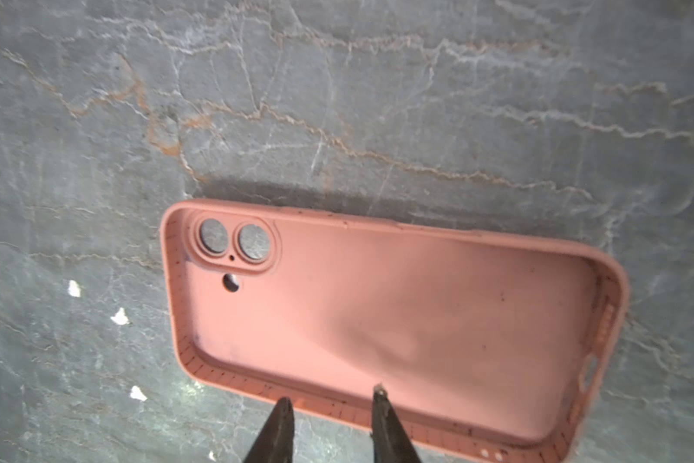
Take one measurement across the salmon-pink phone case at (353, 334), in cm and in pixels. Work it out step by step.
Actual span ≈ 15.3 cm
Edge pixels: (170, 312), (606, 365)
Span in the image = sqrt((606 - 170)^2 + (365 - 312)^2) = 439 px
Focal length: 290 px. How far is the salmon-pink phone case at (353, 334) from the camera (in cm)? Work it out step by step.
Distance from the camera = focal length * actual span / span in the image = 290 * 15.3 / 439 = 10.1 cm
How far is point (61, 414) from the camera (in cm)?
17.8
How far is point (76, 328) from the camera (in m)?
0.156
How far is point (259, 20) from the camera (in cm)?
9.7
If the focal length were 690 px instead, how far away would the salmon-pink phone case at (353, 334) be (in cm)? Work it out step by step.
Distance from the camera = focal length * actual span / span in the image = 690 * 15.3 / 439 = 24.0 cm
